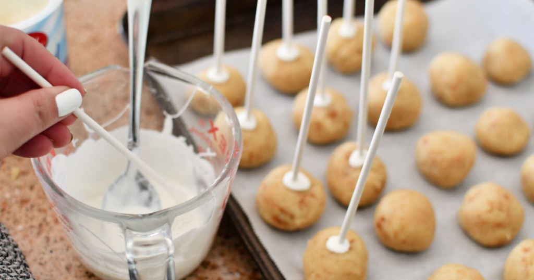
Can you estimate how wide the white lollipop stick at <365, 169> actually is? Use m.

0.004 m.

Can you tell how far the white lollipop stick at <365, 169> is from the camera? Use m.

0.428 m.

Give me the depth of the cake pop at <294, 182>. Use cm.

50.1 cm.

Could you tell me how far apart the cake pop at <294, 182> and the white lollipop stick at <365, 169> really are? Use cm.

8.1 cm.

